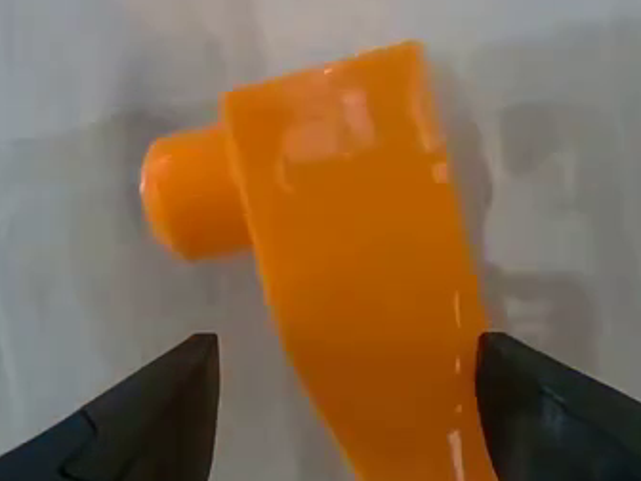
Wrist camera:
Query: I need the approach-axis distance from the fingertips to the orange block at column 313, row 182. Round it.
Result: The remaining forward travel before the fingers are even with the orange block at column 313, row 182 is 0.01 meters.
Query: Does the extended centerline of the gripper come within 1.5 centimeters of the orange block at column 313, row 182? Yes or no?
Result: no
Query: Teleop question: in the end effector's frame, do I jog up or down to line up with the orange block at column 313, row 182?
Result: In the gripper's own frame, the vertical direction toward the orange block at column 313, row 182 is up.
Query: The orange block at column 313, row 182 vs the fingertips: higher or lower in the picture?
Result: The orange block at column 313, row 182 is higher in the picture.
